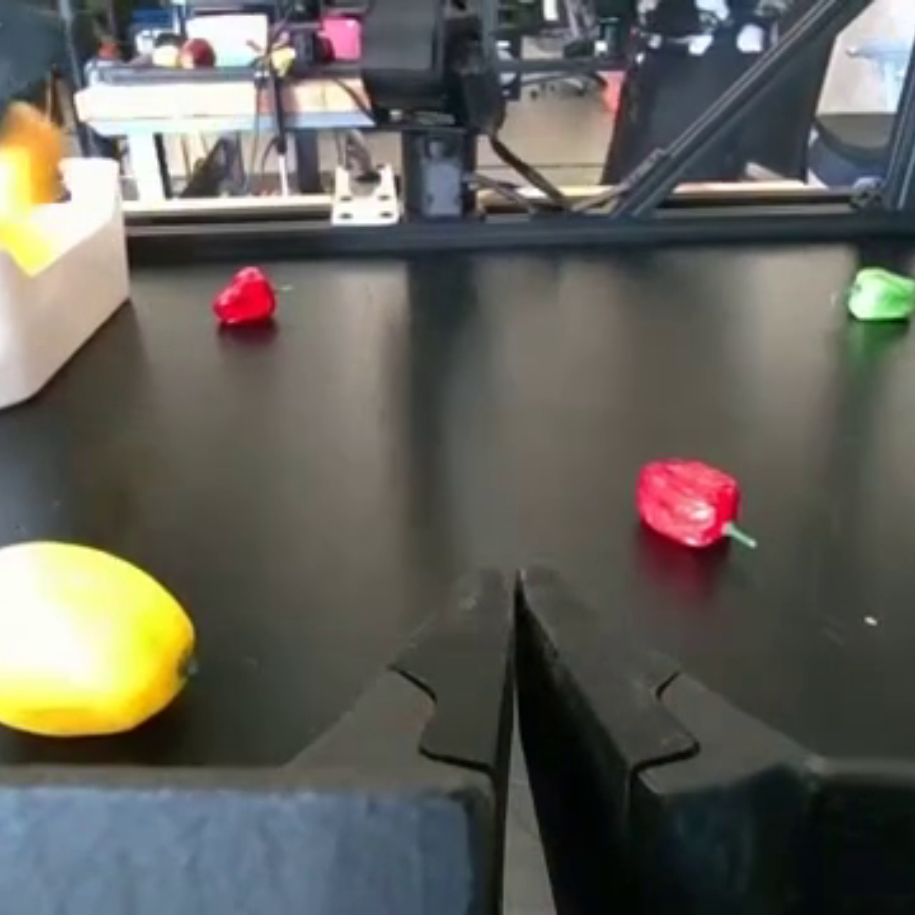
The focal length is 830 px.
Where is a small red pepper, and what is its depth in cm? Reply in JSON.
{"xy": [687, 494], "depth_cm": 29.2}
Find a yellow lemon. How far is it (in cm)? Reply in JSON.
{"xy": [62, 631], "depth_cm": 20.7}
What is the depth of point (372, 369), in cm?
43.1
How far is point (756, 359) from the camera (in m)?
0.433
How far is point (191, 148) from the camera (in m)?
1.706
